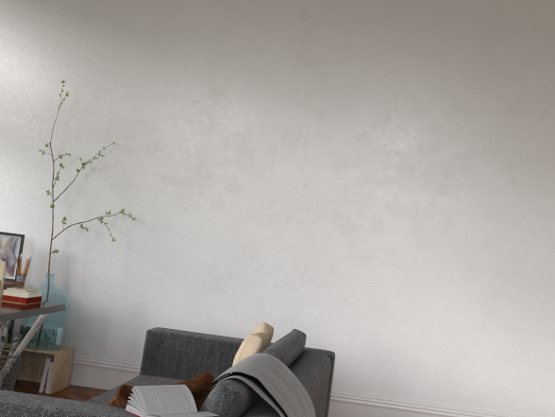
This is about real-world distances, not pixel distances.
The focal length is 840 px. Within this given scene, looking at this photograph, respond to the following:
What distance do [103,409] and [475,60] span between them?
436 cm

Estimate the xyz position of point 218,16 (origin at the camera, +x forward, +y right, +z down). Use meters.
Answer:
(6.74, -0.47, -1.54)

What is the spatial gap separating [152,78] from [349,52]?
160 cm

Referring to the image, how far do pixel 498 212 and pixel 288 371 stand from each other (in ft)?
9.69

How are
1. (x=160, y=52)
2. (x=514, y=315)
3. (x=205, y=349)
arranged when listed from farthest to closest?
1. (x=160, y=52)
2. (x=514, y=315)
3. (x=205, y=349)

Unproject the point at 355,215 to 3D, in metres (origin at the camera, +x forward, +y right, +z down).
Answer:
(6.50, 0.61, 0.05)

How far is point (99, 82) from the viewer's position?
22.5 feet

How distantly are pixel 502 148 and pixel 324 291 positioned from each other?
5.80 feet

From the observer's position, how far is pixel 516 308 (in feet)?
20.6

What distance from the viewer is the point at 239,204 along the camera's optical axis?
261 inches

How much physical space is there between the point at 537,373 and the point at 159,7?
4.13m

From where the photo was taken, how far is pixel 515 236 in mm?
6308

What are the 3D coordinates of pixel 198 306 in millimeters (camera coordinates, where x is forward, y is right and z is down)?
(6647, -612, 767)

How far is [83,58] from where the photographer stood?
689cm

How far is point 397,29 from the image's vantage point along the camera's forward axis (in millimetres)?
6520

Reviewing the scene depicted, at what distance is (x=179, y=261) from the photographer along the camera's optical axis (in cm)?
669

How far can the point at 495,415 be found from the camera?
625 centimetres

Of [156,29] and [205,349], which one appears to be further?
[156,29]

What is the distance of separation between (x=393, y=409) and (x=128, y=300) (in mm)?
2232

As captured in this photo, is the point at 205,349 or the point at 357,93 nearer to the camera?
the point at 205,349

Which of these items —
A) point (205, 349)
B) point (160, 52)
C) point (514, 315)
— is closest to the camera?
point (205, 349)

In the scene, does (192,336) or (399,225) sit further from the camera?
(399,225)

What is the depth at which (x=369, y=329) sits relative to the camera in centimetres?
644
